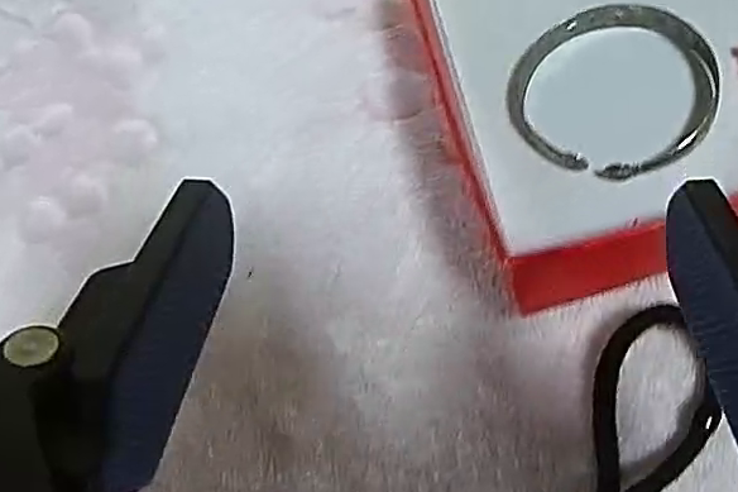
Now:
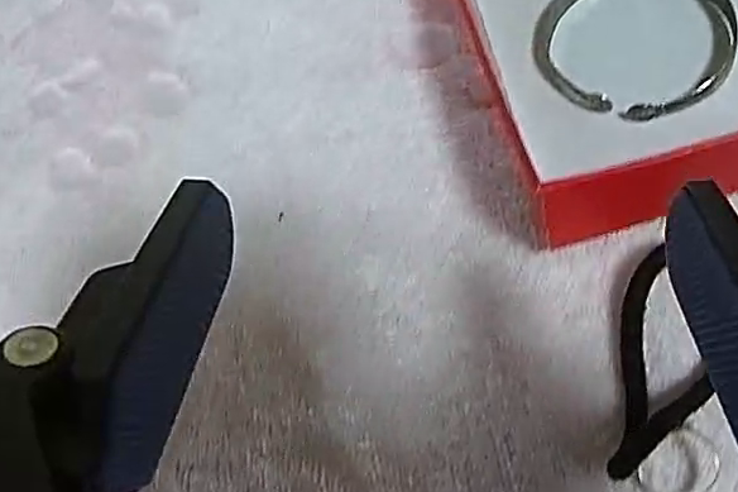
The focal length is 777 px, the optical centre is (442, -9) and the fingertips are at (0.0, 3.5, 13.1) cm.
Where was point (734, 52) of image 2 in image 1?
[716, 105]
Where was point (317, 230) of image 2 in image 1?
[287, 288]
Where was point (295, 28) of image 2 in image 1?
[266, 75]
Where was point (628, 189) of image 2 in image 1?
[601, 259]
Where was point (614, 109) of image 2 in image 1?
[590, 168]
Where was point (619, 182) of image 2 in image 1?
[591, 254]
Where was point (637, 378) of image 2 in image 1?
[609, 451]
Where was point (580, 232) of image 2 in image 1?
[553, 297]
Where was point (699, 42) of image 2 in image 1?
[680, 95]
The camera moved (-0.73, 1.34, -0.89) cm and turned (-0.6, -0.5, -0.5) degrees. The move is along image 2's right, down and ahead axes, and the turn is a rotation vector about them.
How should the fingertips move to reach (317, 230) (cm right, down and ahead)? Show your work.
Same point in image 1: (287, 288)
Lens distortion: too large to triangulate
Depth by eye ≈ 22.5 cm
Right of the camera ≈ -3.8 cm
Down from the camera ≈ 7.2 cm
From the fingertips = (right, down, depth) − fingertips = (-3.8, 7.2, 22.5) − (0.0, 3.5, 13.1) = (-3.8, 3.7, 9.4) cm
Would closing now pinch that exact spot? no
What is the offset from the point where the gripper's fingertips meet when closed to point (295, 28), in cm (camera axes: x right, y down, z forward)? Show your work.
Same point in image 1: (266, 75)
Lens distortion: small
With the camera's turn undone = (266, 75) rotated by (0.6, 0.5, 0.5) degrees = (273, 65)
Parallax in y = 65 − 28 = 37 px
Pixels from centre = 65 − (-9) = 74 px
Depth = (focal length × move down − pixels from centre × move ahead) ÷ parallax = (777 × 1.34 − 74 × (-0.89)) ÷ 37 = (1041.18 − (-65.86)) ÷ 37 = 1107.04 ÷ 37 = 29.9 cm
Right of the camera = (x − centre x) × depth ÷ focal length = (295 − 442) × 29.9 ÷ 777 = -5.7 cm
Down from the camera = (y − centre y) × depth ÷ focal length = (28 − (-9)) × 29.9 ÷ 777 = 1.4 cm
From the fingertips = (right, down, depth) − fingertips = (-5.7, 1.4, 29.9) − (0.0, 3.5, 13.1) = (-5.7, -2.1, 16.8) cm
Would closing now pinch that exact spot? no
